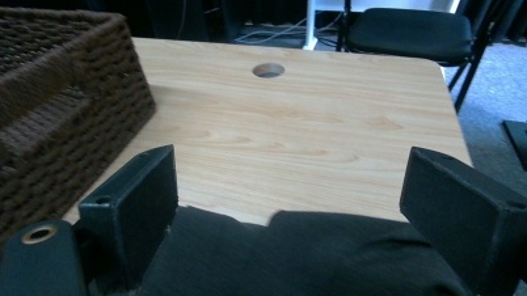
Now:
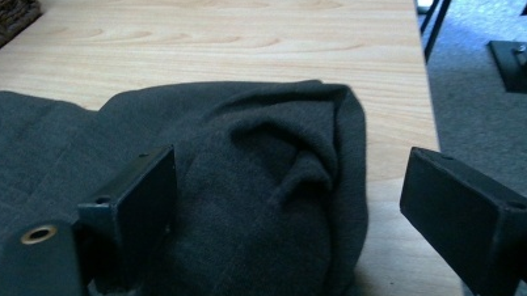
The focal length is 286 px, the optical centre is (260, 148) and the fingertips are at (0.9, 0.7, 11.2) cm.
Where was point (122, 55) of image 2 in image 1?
[232, 159]
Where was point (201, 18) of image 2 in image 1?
[288, 129]
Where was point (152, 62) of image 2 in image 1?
[258, 168]
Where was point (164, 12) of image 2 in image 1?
[256, 119]
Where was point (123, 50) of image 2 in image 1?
[232, 154]
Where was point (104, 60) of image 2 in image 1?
[218, 163]
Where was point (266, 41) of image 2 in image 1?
[347, 157]
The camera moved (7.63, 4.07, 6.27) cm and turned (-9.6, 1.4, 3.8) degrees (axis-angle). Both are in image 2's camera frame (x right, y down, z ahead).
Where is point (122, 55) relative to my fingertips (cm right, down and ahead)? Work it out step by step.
Match in image 1: (232, 159)
Lens distortion: small
Corrected for the turn = (232, 159) rotated by (9.6, -1.4, -3.8) degrees = (224, 113)
Parallax in x = 224 - 122 = 102 px
Pixels from centre = 224 - 260 = -36 px
Depth = (focal length × move right - pixels from centre × move ahead) / parallax = (286 × 7.63 - (-36) × 6.27) / 102 = (2182.18 - (-225.72)) / 102 = 2407.9 / 102 = 23.6 cm
Right of the camera ≈ -11.5 cm
Down from the camera ≈ -7.8 cm
Offset = (right, down, depth) - fingertips = (-11.5, -7.8, 23.6) - (0.9, 0.7, 11.2) = (-12.4, -8.5, 12.4) cm
Would the fingertips close on that exact spot? no
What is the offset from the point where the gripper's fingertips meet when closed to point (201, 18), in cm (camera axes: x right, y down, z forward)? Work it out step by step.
Match in image 1: (288, 129)
Lens distortion: small
Corrected for the turn = (288, 129) rotated by (9.6, -1.4, -3.8) degrees = (279, 78)
Parallax in x = 279 - 201 = 78 px
Pixels from centre = 279 - 260 = 19 px
Depth = (focal length × move right - pixels from centre × move ahead) / parallax = (286 × 7.63 - 19 × 6.27) / 78 = (2182.18 - 119.13) / 78 = 2063.05 / 78 = 26.4 cm
Right of the camera = (x - centre x) × depth / focal length = (201 - 260) × 26.4 / 286 = -5.4 cm
Down from the camera = (y - centre y) × depth / focal length = (18 - 148) × 26.4 / 286 = -12.0 cm
Offset = (right, down, depth) - fingertips = (-5.4, -12.0, 26.4) - (0.9, 0.7, 11.2) = (-6.3, -12.7, 15.2) cm
Would the fingertips close on that exact spot? no
